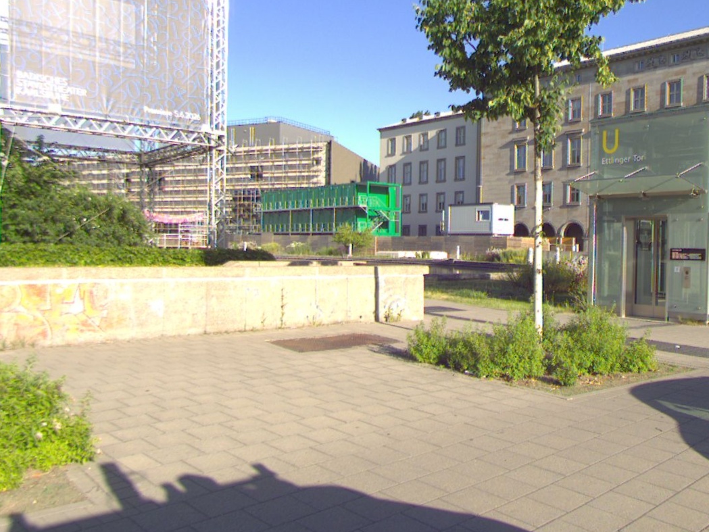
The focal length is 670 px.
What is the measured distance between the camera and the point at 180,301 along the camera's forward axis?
946cm

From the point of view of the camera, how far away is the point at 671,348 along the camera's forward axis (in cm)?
906

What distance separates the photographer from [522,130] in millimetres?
72381

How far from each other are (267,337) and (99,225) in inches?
315

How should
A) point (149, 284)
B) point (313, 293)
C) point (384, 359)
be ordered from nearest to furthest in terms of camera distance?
point (384, 359)
point (149, 284)
point (313, 293)

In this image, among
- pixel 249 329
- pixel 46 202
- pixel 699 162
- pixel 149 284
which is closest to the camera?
pixel 149 284

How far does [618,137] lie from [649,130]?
0.71 meters

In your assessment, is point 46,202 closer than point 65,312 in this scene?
No

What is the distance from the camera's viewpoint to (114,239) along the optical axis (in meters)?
15.7

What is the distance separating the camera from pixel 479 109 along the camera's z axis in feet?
27.9

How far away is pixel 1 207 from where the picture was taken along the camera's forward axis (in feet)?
51.4

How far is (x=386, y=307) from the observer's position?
1162 centimetres

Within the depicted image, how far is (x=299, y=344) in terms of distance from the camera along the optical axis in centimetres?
883

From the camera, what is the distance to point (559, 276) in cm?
1894

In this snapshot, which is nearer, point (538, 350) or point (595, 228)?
point (538, 350)

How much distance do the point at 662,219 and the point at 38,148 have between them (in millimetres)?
15006

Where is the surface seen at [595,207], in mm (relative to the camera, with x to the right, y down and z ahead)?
(5439, -1257, 14637)

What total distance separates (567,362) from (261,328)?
4.72 meters

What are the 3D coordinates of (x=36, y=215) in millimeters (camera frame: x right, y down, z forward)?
(-6734, -1041, 15060)

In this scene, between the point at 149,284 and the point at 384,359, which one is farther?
the point at 149,284

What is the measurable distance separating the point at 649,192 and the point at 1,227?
45.7 ft

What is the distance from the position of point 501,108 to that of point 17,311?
6.13 m

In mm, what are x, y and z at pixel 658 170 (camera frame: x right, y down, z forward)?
(6376, -1923, 13486)
